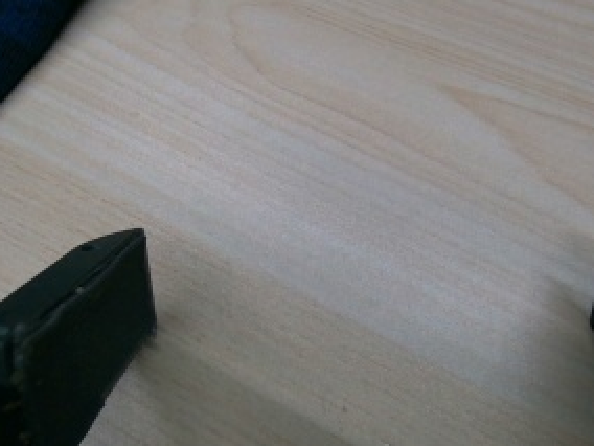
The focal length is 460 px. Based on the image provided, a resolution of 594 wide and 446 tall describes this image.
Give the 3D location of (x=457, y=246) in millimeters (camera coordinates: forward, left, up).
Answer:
(111, -40, -6)

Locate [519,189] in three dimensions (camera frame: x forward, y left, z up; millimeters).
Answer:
(117, -60, 9)

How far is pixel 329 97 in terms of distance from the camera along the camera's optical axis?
0.439ft

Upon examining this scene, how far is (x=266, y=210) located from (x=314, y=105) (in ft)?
0.119

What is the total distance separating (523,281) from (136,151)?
0.352 ft

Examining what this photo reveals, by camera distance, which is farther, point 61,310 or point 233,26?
point 233,26

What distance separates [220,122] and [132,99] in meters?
0.028

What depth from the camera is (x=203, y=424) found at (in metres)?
0.098

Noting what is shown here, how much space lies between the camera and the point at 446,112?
0.425ft

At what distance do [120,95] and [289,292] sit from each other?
0.079 metres

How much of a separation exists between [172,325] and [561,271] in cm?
9.4

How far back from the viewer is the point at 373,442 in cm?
9.4

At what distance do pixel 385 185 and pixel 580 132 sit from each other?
0.196 ft

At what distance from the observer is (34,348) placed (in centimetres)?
5.9

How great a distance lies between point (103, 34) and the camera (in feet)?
0.491

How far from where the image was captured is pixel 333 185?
12.1cm

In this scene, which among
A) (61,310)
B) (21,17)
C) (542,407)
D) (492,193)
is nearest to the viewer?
(61,310)

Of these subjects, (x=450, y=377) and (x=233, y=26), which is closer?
(x=450, y=377)

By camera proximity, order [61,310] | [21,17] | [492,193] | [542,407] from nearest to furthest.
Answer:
[61,310] → [542,407] → [492,193] → [21,17]

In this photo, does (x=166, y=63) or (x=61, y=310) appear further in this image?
(x=166, y=63)

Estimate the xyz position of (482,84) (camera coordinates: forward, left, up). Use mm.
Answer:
(133, -56, 42)

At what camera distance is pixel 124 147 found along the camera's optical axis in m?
0.129

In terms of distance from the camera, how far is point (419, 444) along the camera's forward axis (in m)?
0.093
